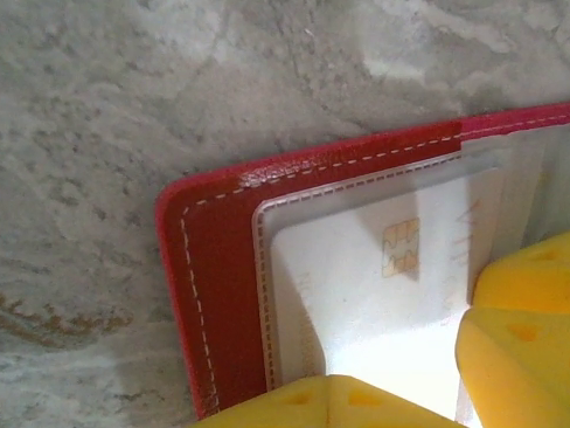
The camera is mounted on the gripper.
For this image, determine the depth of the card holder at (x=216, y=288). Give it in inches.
~2.9 inches

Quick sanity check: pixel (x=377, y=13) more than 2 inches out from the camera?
yes

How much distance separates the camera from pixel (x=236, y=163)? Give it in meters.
~0.073 meters

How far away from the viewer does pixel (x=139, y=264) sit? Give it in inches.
~2.9 inches

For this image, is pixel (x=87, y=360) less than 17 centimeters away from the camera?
yes

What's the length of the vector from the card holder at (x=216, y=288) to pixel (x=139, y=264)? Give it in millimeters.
~12 millimeters

